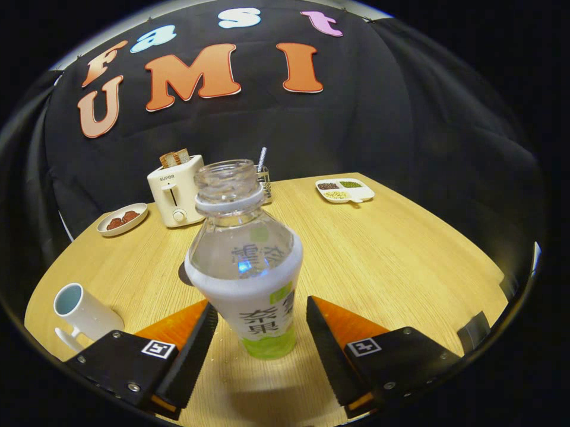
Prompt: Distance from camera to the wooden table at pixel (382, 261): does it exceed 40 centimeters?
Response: Nope.

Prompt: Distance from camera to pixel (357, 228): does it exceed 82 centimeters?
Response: Nope.

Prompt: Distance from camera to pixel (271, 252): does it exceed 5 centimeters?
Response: Yep.

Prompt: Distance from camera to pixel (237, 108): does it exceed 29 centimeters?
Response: Yep.

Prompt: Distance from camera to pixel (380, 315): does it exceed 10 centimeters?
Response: Yep.

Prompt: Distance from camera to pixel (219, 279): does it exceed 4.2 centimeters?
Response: Yep.

